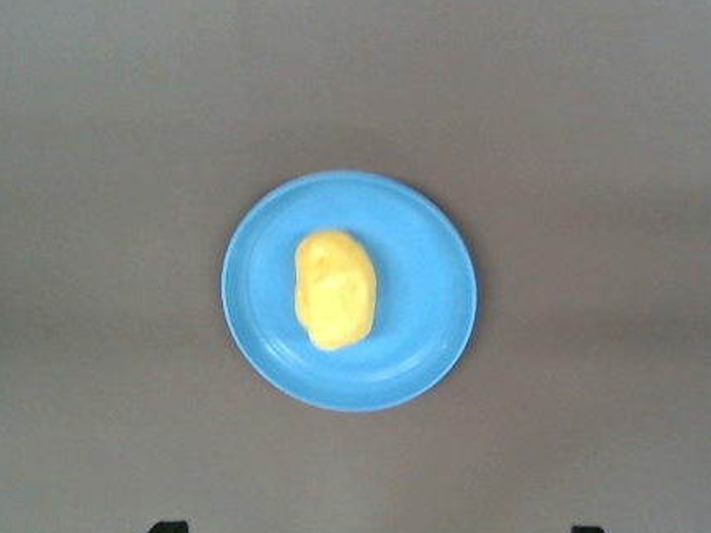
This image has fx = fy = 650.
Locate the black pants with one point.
Not in frame.
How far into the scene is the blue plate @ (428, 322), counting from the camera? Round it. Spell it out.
Fifty-one centimetres.
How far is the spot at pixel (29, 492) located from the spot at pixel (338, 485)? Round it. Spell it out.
Twenty-nine centimetres.
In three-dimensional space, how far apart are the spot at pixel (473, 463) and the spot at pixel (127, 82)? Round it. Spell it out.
Forty-one centimetres.
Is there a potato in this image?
Yes.
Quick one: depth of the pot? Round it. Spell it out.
No pot in this image.
